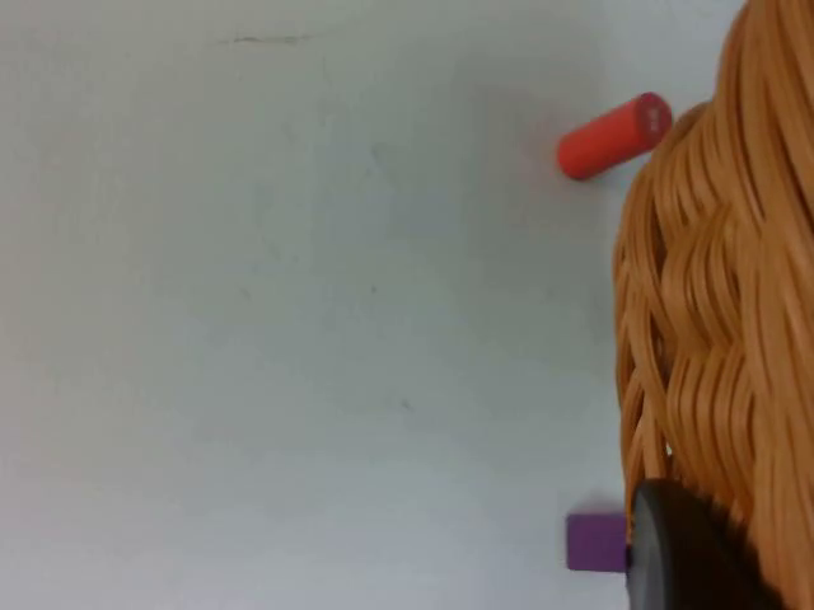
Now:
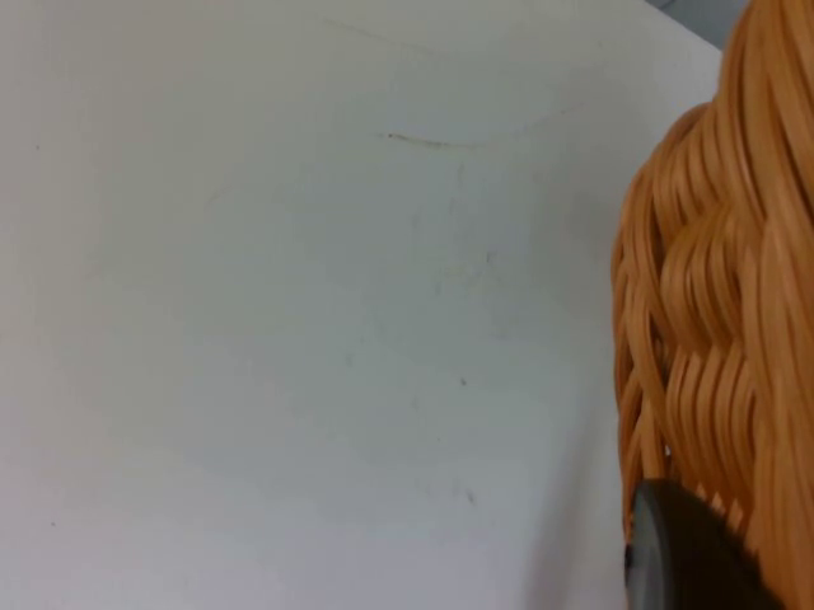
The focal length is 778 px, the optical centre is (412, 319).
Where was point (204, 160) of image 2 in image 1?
[37, 104]
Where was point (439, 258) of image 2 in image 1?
[328, 163]
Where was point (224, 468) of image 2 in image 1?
[138, 430]
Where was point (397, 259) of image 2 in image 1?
[282, 173]
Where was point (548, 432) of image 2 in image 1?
[478, 321]
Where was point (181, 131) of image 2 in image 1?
[3, 76]
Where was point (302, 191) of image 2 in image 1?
[157, 117]
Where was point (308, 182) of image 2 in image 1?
[162, 106]
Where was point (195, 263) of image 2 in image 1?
[53, 220]
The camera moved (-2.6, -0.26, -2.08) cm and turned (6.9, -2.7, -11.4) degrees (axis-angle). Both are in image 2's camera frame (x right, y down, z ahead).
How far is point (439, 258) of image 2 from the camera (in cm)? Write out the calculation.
Same point in image 1: (328, 163)
Lens distortion: small
Without the rotation = (328, 163) rotated by (-6.9, 2.7, 11.4) degrees = (388, 249)
Shift in x = 388 - 439 = -51 px
Pixels from centre = 388 - 412 = -24 px
Depth = (focal length * move right - pixels from centre * move ahead) / shift = (778 * (-2.6) - (-24) * (-2.08)) / (-51) = (-2022.8 - 49.92) / (-51) = -2072.72 / (-51) = 40.6 cm
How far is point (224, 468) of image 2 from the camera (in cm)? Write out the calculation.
Same point in image 1: (138, 430)
Lens distortion: small
Without the rotation = (138, 430) rotated by (-6.9, 2.7, 11.4) degrees = (147, 471)
Shift in x = 147 - 224 = -77 px
Pixels from centre = 147 - 412 = -265 px
Depth = (focal length * move right - pixels from centre * move ahead) / shift = (778 * (-2.6) - (-265) * (-2.08)) / (-77) = (-2022.8 - 551.2) / (-77) = -2574 / (-77) = 33.4 cm
